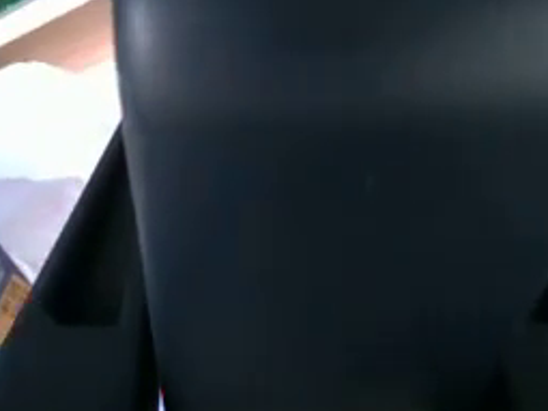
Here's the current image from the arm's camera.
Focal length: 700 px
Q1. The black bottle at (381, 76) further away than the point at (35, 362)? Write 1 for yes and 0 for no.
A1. 0

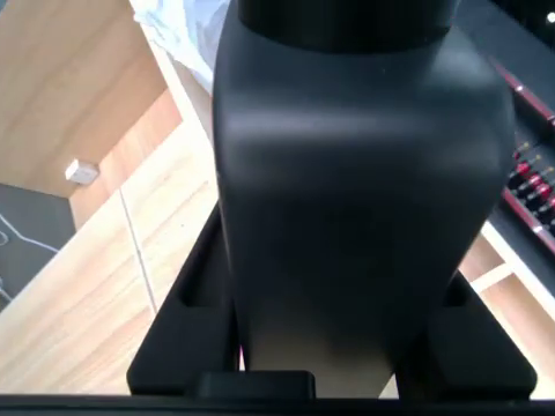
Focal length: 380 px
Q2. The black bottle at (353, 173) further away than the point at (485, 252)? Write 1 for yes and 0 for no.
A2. 0

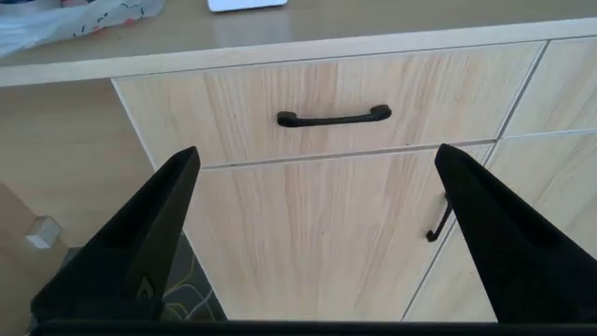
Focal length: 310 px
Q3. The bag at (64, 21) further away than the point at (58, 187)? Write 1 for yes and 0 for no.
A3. 0

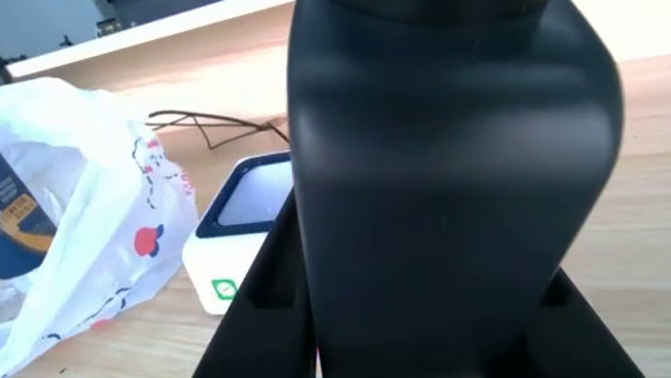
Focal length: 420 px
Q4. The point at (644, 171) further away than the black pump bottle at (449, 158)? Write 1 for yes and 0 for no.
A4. 1

